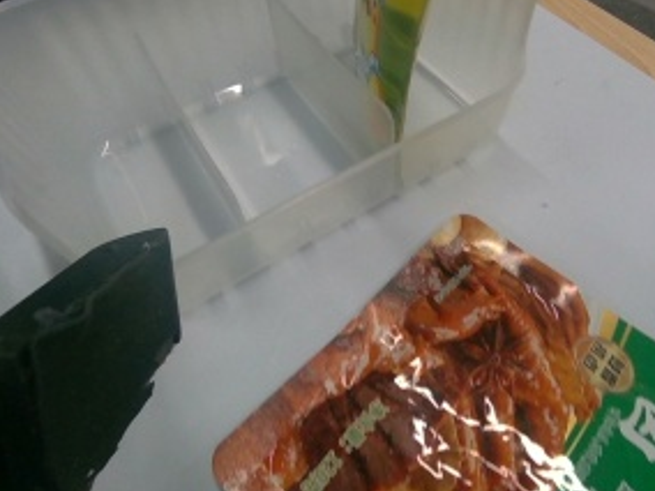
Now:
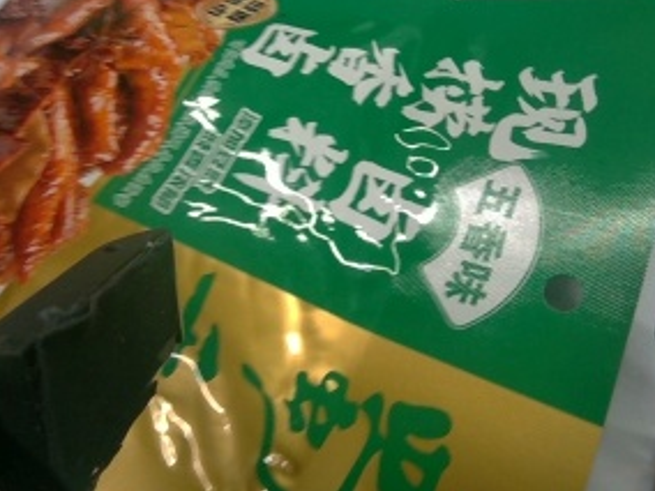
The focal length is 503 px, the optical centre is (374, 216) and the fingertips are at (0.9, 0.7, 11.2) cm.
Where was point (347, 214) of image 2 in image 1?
out of view
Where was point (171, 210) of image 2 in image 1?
out of view
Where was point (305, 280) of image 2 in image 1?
out of view
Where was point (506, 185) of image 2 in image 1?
out of view
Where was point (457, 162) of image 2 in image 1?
out of view
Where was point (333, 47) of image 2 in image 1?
out of view
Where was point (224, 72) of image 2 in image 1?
[606, 439]
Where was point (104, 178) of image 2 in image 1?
out of view
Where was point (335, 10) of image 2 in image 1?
out of view
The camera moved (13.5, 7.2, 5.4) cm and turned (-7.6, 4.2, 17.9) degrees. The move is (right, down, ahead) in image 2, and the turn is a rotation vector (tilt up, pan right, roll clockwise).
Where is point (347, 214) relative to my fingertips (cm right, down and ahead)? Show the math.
In image 1: out of view, so can't triangulate
Depth: about 12.5 cm
Right of the camera = (x - centre x) * depth / focal length = (347 - 374) * 12.5 / 503 = -0.7 cm
Down from the camera = (y - centre y) * depth / focal length = (214 - 216) * 12.5 / 503 = 0.0 cm
Offset = (right, down, depth) - fingertips = (-0.7, 0.0, 12.5) - (0.9, 0.7, 11.2) = (-1.6, -0.7, 1.3) cm
Between the fingers? maybe
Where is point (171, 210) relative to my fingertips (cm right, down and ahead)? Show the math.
In image 1: out of view, so can't triangulate
Depth: about 13.0 cm
Right of the camera = (x - centre x) * depth / focal length = (171 - 374) * 13.0 / 503 = -5.2 cm
Down from the camera = (y - centre y) * depth / focal length = (210 - 216) * 13.0 / 503 = -0.2 cm
Offset = (right, down, depth) - fingertips = (-5.2, -0.2, 13.0) - (0.9, 0.7, 11.2) = (-6.1, -0.9, 1.8) cm
Between the fingers? no
